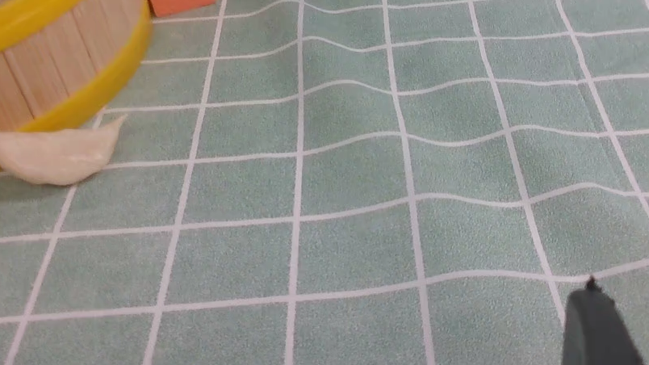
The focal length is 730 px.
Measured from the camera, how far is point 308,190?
30.9 cm

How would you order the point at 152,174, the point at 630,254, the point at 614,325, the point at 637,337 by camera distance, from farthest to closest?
the point at 152,174
the point at 630,254
the point at 637,337
the point at 614,325

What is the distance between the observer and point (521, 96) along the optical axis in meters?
0.337

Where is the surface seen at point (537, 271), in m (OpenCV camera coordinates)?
(0.077, 0.033, 0.263)

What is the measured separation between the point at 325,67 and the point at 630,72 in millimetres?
149

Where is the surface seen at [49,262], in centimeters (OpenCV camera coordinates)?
(-10.6, 3.1, 29.5)

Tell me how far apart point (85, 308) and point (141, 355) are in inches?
1.30

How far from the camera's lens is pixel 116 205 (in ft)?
1.033

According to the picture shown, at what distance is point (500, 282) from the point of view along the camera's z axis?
0.260 meters

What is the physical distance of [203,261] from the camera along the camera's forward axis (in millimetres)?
287

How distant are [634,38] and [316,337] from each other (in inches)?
9.17

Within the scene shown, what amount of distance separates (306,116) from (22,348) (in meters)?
0.151

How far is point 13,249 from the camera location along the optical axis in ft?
0.994

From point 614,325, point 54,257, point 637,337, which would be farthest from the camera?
point 54,257

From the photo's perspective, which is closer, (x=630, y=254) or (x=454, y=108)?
(x=630, y=254)

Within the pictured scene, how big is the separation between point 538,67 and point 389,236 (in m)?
0.133

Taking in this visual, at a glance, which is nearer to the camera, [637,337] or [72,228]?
[637,337]

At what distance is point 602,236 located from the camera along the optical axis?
0.889ft

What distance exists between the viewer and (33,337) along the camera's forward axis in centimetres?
27.0

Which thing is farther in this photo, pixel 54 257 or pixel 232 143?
pixel 232 143

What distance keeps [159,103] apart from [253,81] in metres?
0.046

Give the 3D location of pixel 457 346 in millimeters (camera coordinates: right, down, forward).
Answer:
(45, 55, 245)

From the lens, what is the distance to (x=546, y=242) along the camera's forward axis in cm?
27.2
